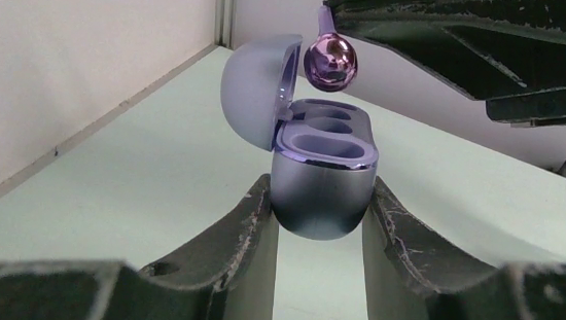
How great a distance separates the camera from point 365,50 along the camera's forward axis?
0.819 metres

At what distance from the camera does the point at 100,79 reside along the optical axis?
0.685 m

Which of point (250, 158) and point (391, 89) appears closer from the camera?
point (250, 158)

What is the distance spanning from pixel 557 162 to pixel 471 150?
184 mm

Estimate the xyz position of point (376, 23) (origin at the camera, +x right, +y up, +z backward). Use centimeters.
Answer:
(2.8, 4.2, -13.0)

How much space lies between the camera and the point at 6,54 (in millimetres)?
534

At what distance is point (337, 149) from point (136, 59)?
27.36 inches

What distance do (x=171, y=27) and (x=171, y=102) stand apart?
0.459ft

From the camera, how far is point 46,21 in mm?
561

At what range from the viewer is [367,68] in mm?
839

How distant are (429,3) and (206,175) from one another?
543 millimetres

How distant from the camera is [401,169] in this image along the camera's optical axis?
0.699 meters

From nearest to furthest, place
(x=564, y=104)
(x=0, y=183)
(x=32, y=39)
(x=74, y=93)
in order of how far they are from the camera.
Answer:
(x=564, y=104)
(x=32, y=39)
(x=0, y=183)
(x=74, y=93)

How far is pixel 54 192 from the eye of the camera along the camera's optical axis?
593 millimetres

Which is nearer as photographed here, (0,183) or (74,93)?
(0,183)

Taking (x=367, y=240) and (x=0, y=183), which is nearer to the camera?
(x=367, y=240)

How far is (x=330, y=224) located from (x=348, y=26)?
0.065 meters

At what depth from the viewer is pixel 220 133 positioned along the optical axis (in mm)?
713

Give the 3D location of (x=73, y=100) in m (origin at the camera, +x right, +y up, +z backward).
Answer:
(-0.295, 0.086, -0.656)

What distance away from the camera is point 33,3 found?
536mm

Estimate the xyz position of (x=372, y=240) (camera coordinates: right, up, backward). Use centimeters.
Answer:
(1.9, -1.6, -9.1)

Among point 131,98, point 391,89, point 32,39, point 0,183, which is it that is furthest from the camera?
point 391,89

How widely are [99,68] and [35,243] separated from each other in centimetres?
26.7
